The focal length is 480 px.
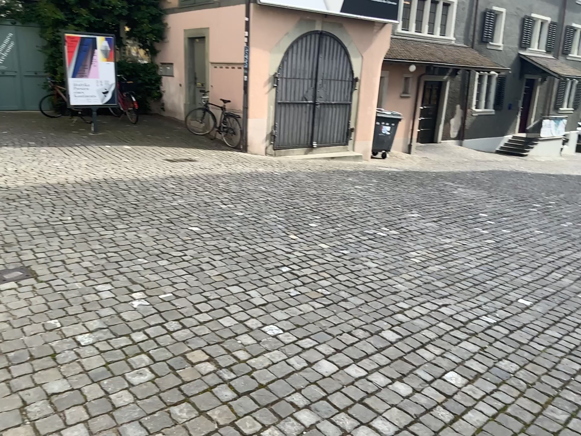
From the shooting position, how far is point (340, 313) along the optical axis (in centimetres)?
313

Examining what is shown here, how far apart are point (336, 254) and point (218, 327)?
1763 mm

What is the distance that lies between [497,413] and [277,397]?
104 cm

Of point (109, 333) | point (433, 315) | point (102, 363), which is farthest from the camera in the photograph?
point (433, 315)

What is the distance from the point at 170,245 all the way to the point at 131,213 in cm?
107

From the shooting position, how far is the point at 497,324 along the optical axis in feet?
10.5

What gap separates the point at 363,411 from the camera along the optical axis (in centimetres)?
219

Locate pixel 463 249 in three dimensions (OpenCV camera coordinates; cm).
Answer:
(180, 32, 492)

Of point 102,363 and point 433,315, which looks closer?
point 102,363

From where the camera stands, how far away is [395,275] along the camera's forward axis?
3951 mm

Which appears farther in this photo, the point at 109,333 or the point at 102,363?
the point at 109,333

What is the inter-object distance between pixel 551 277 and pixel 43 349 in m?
4.12

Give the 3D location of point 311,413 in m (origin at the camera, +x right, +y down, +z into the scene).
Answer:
(0.11, 0.86, 2.14)

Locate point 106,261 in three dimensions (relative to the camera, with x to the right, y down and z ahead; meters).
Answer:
(-1.33, 0.32, 3.59)

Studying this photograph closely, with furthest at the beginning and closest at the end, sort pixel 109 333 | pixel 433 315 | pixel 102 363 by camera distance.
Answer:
pixel 433 315 → pixel 109 333 → pixel 102 363

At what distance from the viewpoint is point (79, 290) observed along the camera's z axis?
307 cm

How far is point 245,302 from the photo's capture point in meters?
3.14

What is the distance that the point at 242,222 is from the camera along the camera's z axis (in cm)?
499

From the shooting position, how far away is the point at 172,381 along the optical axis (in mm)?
2250

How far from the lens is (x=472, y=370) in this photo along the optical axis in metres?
2.61

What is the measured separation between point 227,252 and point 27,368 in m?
1.98

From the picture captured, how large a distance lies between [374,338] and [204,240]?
1958mm
